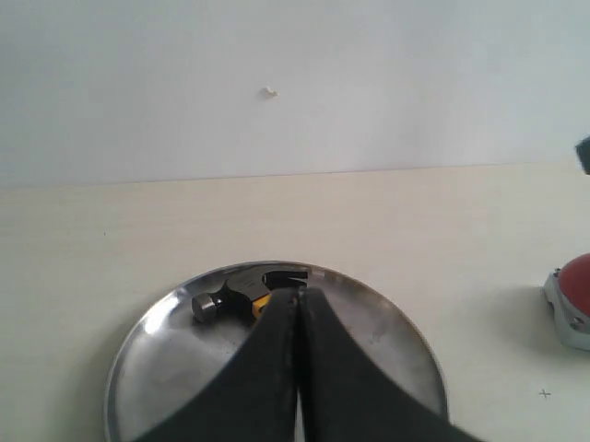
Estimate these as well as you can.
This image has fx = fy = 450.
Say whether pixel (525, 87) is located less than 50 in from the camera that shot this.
Yes
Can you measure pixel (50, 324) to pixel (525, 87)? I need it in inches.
27.1 in
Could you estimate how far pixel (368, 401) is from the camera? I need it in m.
0.068 m
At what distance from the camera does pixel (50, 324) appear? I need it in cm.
40.1 cm
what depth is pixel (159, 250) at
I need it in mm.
499 mm
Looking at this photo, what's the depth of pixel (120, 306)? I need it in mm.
426 mm
